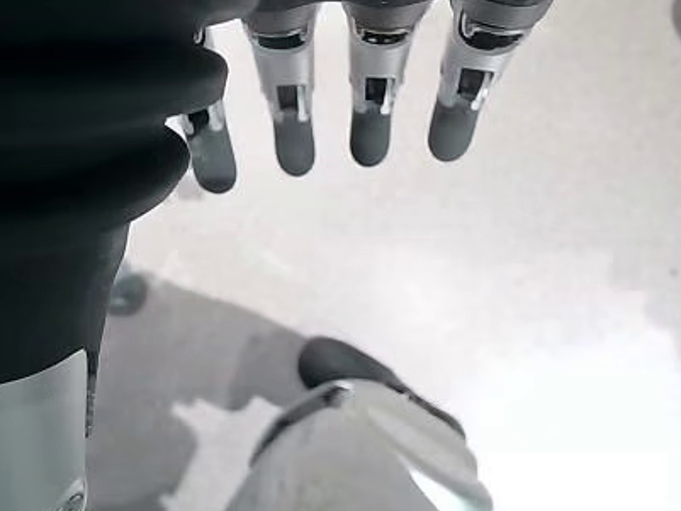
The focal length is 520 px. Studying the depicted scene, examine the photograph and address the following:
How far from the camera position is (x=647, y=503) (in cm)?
56.4

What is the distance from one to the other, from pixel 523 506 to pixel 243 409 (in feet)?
1.074

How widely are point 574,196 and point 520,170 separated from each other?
2.67 inches

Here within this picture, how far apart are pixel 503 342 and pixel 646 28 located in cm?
42.0

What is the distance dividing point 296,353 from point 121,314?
8.81 inches

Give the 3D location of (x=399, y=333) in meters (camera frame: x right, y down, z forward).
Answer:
(0.068, 0.091, 0.609)

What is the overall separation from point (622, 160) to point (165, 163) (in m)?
0.657

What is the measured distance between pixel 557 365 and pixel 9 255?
2.012 ft

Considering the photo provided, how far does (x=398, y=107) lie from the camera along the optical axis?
651mm

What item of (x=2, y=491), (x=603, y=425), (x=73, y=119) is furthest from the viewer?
(x=603, y=425)

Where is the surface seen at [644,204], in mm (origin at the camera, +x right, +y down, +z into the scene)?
(348, -58, 603)

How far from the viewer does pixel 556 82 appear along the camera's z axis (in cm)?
63.4

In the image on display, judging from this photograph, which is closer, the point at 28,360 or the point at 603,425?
the point at 28,360

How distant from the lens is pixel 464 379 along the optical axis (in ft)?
1.955

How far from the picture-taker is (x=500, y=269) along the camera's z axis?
0.609m

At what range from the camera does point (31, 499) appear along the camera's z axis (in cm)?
7.8

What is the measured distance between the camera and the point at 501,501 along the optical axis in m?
0.578

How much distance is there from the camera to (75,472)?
0.083m

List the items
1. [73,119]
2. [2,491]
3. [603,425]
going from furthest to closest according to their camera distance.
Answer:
1. [603,425]
2. [2,491]
3. [73,119]

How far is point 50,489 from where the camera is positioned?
79 mm

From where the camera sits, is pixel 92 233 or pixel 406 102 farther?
pixel 406 102

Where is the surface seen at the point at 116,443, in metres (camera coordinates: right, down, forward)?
(-0.268, 0.225, 0.628)
